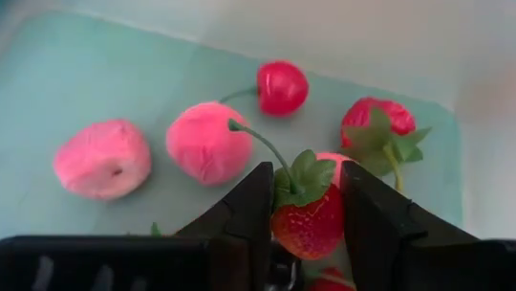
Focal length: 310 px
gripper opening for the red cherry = 0.9 inches
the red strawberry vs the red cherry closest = The red strawberry
